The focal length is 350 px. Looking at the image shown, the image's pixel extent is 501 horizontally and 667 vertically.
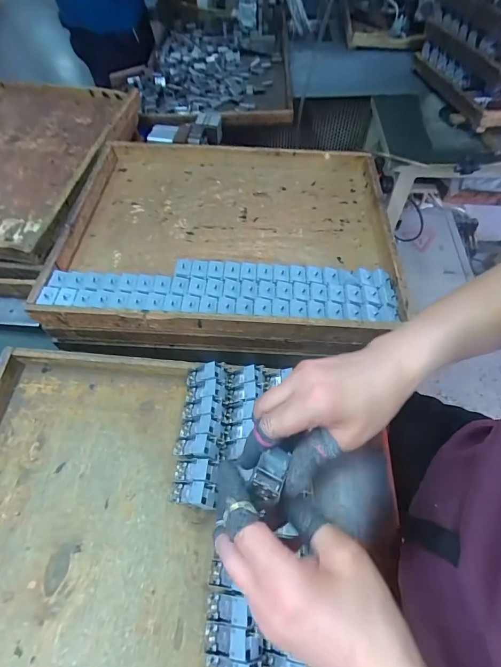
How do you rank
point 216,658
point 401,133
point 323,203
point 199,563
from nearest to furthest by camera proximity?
point 216,658 → point 199,563 → point 323,203 → point 401,133

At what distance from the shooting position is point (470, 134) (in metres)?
0.76

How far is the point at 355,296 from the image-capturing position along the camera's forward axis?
18.46 inches

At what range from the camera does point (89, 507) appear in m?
0.39

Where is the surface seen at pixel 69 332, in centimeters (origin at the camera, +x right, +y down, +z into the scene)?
(-25.0, -0.1, 48.2)

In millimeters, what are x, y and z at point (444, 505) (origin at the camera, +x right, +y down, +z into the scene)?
(190, 169, 344)

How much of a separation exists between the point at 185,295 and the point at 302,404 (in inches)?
10.35

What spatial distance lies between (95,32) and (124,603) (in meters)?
1.51

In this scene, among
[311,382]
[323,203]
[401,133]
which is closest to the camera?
[311,382]

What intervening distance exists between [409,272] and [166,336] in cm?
96.2

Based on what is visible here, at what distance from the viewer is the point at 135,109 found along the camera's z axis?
2.513ft

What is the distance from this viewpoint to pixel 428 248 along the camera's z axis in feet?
3.86

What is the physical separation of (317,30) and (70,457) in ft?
4.57

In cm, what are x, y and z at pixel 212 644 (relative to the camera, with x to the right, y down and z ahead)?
(-3.5, 28.9, 32.5)

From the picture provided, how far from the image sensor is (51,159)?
0.68 metres

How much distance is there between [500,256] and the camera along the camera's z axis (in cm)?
142.6

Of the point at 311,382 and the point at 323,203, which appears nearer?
the point at 311,382

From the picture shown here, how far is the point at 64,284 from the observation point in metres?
0.47

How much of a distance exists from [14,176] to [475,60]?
3.130 feet

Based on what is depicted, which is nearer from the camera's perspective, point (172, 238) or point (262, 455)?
point (262, 455)

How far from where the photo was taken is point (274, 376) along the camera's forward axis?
0.47m

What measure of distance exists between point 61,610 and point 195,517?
147 mm
